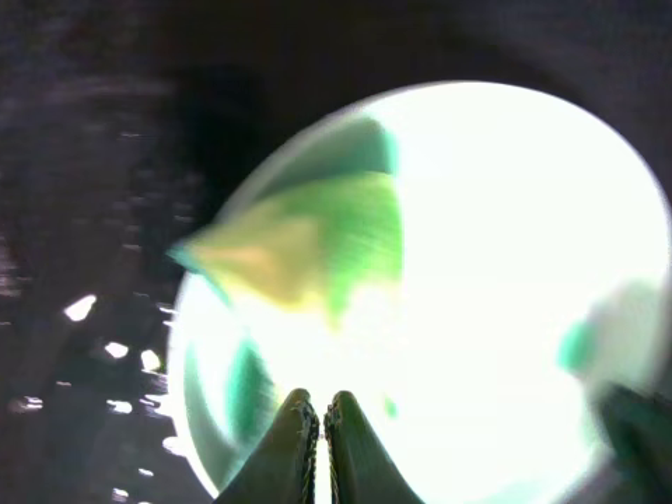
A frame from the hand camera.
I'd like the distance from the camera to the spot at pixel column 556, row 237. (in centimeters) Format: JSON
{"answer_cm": 18.2}

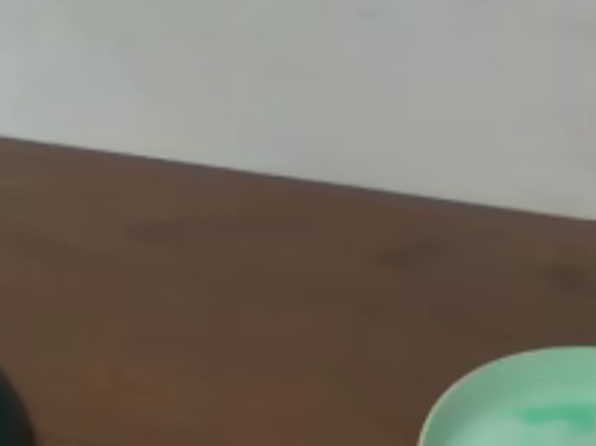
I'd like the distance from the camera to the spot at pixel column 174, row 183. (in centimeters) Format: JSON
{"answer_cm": 59.0}

